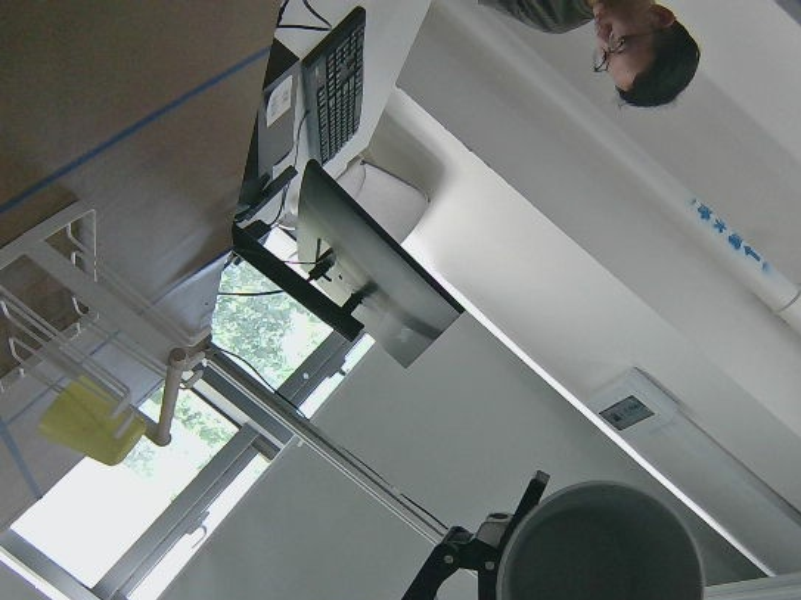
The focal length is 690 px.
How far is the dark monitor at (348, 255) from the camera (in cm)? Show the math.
Physical size ≈ 31.1 cm
Edges: (300, 207), (432, 339)
Apparent size = √((432 - 300)² + (339 - 207)²) = 187 px
Distance = focal length × physical size / apparent size = 690 × 31.1 / 187 = 114.8 cm
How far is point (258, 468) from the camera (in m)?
2.65
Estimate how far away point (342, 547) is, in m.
2.45
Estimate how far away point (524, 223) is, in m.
2.43
